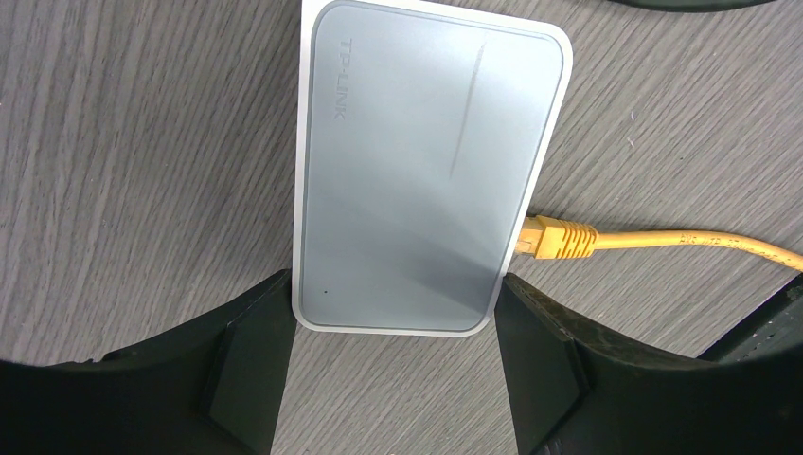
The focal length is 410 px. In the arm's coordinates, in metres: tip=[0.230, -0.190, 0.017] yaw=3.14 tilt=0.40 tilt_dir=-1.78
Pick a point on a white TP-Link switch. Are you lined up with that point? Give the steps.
White TP-Link switch: pixel (426, 161)
Going straight down, the gripper lands at: (392, 278)
Offset right in the picture ≈ 0.008 m
Offset up in the picture ≈ 0.049 m
Picture right, in the arm's axes = (cos(yaw), sin(yaw)) = (cos(3.14), sin(3.14)) = (-1.000, 0.002)
Picture up, in the arm's axes = (-sin(yaw), cos(yaw)) = (-0.002, -1.000)
Move = offset right · picture right + offset up · picture up = 0.008 · (-1.000, 0.002) + 0.049 · (-0.002, -1.000) = (-0.008, -0.049) m
Target = tip + move = (0.230, -0.190) + (-0.008, -0.049) = (0.222, -0.239) m
Distance to move = √((-0.008)² + (-0.049)²) = 0.050 m
Lined up (within 0.02 m)? 0.050 ≥ 0.02, so no
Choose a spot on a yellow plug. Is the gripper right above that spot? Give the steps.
Yellow plug: pixel (560, 238)
Going straight down, the gripper lands at: (392, 278)
Offset right in the picture ≈ 0.056 m
Offset up in the picture ≈ 0.018 m
Picture right, in the arm's axes = (cos(yaw), sin(yaw)) = (cos(3.14), sin(3.14)) = (-1.000, 0.002)
Picture up, in the arm's axes = (-sin(yaw), cos(yaw)) = (-0.002, -1.000)
Move = offset right · picture right + offset up · picture up = 0.056 · (-1.000, 0.002) + 0.018 · (-0.002, -1.000) = (-0.056, -0.018) m
Target = tip + move = (0.230, -0.190) + (-0.056, -0.018) = (0.174, -0.208) m
Distance to move = √((-0.056)² + (-0.018)²) = 0.059 m
Lined up (within 0.02 m)? 0.059 ≥ 0.02, so no
